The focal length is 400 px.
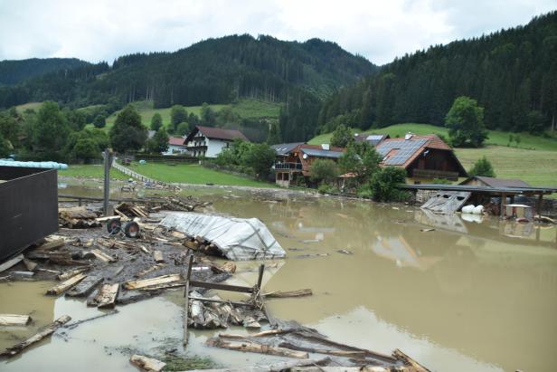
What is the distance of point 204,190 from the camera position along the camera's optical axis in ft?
160

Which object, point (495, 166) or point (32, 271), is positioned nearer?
point (32, 271)

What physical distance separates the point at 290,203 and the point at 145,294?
31738 mm

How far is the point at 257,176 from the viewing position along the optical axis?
66750 mm

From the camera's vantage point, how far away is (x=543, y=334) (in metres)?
9.06

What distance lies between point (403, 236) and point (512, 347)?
14.5m

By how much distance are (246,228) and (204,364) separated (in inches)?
349

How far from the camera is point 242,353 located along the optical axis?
7.12 meters

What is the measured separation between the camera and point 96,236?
15750 millimetres

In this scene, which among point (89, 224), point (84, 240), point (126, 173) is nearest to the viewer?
point (84, 240)

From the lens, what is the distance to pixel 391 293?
459 inches

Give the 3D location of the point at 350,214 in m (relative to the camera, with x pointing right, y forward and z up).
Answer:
(6.08, 33.81, -2.37)

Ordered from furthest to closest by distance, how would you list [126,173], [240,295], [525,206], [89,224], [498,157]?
1. [498,157]
2. [126,173]
3. [525,206]
4. [89,224]
5. [240,295]

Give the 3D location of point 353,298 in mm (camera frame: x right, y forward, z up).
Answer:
(2057, 11031, -3092)

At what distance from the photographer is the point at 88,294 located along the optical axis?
31.2 ft

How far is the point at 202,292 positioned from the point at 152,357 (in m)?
3.59

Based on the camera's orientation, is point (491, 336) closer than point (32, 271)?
Yes

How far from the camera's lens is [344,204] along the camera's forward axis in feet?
142

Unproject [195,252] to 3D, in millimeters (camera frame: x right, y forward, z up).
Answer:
(-3164, 15297, -2524)

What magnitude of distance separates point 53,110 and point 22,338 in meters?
70.1

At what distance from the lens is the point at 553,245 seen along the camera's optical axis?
21.8 metres

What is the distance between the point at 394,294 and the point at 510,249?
11.9 metres

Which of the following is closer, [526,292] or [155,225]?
[526,292]
